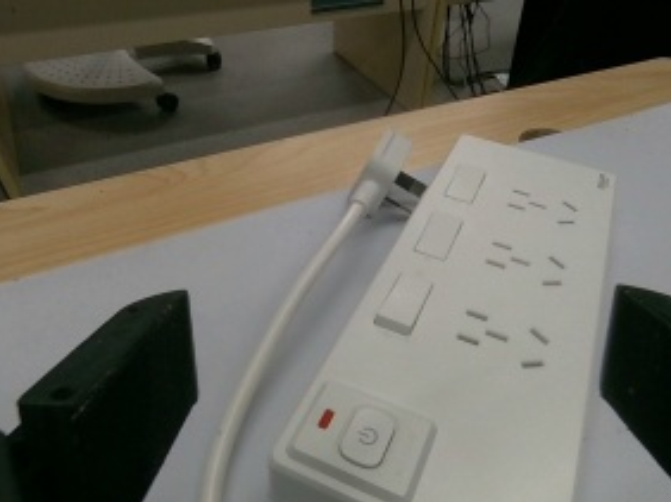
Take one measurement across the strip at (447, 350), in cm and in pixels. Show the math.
Real size: about 8.8 cm
Edge pixels: (340, 335), (590, 370)
Size in the image = sqrt((590 - 340)^2 + (370 - 335)^2) = 252 px
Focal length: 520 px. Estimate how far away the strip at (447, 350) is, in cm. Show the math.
Depth = focal length * real size / size in the image = 520 * 8.8 / 252 = 18.2 cm
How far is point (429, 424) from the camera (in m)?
0.158
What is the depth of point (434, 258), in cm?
21.4
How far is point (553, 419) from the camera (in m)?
0.164
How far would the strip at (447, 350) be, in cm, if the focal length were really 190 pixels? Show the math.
Depth = focal length * real size / size in the image = 190 * 8.8 / 252 = 6.6 cm
